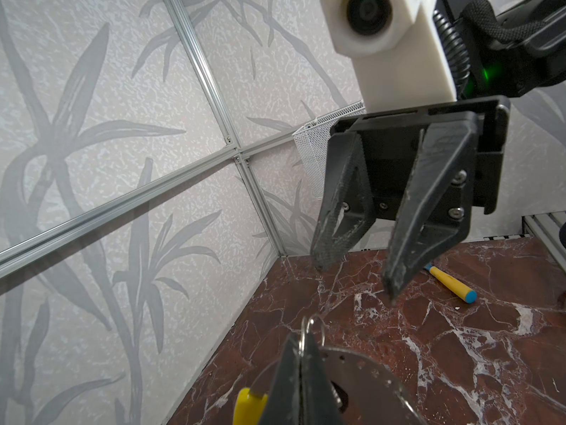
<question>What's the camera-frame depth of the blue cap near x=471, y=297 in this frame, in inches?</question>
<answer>16.4 inches</answer>
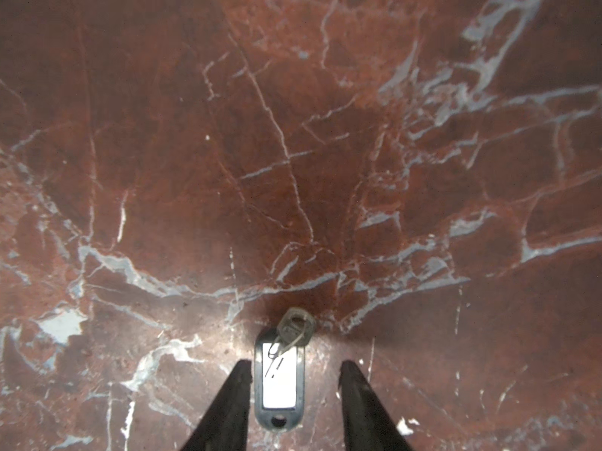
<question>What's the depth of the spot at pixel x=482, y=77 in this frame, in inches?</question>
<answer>3.7 inches</answer>
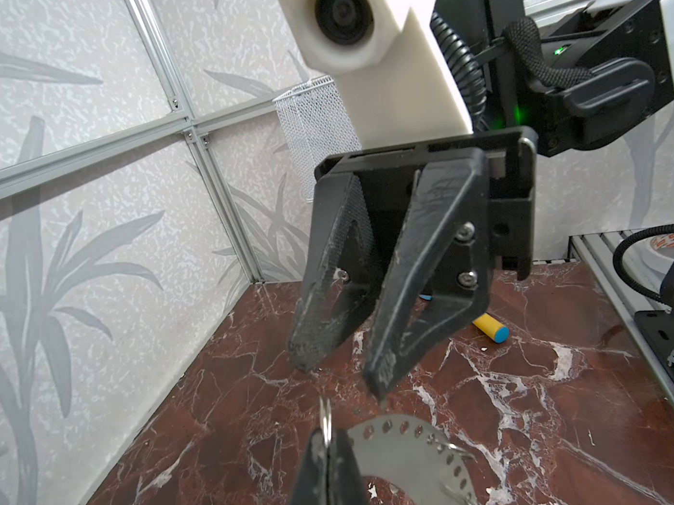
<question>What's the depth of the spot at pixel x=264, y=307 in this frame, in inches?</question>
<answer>28.3 inches</answer>
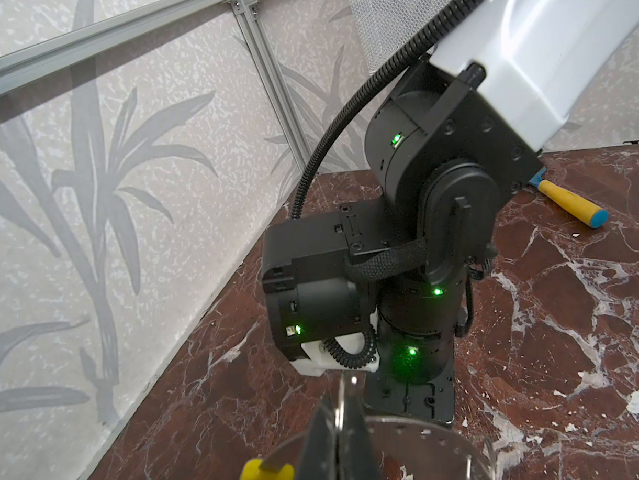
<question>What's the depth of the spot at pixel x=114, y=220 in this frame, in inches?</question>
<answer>20.6 inches</answer>
